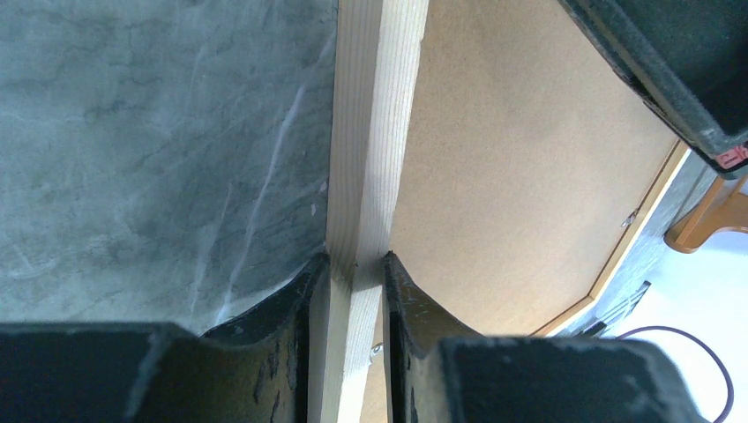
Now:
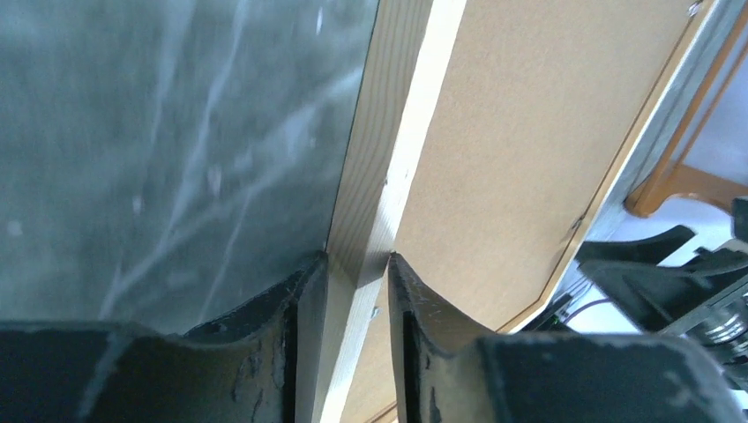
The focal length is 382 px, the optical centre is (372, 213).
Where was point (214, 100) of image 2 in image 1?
[235, 275]
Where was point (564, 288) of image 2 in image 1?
[595, 318]
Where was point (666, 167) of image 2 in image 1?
[716, 197]
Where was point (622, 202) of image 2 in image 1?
[662, 234]
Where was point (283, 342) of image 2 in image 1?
on the gripper
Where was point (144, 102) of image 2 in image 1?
[186, 290]
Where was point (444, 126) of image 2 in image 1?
[433, 241]
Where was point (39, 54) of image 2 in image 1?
[121, 284]
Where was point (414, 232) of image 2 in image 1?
hidden
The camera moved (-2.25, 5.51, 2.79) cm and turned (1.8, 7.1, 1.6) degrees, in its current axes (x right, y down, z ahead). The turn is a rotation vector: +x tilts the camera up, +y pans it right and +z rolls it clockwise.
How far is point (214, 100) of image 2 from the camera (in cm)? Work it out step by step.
Match in image 1: (235, 275)
Lens distortion: small
With the camera's turn undone = (235, 275) rotated by (-1.8, -7.1, -1.6) degrees = (180, 296)
Parallax in y = 296 - 100 = 196 px
Pixels from centre = 296 - 213 = 83 px
Depth = (focal length × move down - pixels from centre × move ahead) / parallax = (382 × 5.51 - 83 × 2.79) / 196 = (2104.82 - 231.57) / 196 = 1873.25 / 196 = 9.6 cm
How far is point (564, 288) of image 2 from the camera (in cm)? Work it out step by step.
Match in image 1: (595, 318)
Lens distortion: small
With the camera's turn undone = (595, 318) rotated by (-1.8, -7.1, -1.6) degrees = (540, 319)
Parallax in y = 319 - 288 = 31 px
Pixels from centre = 319 - 213 = 106 px
Depth = (focal length × move down - pixels from centre × move ahead) / parallax = (382 × 5.51 - 106 × 2.79) / 31 = (2104.82 - 295.74) / 31 = 1809.08 / 31 = 58.4 cm
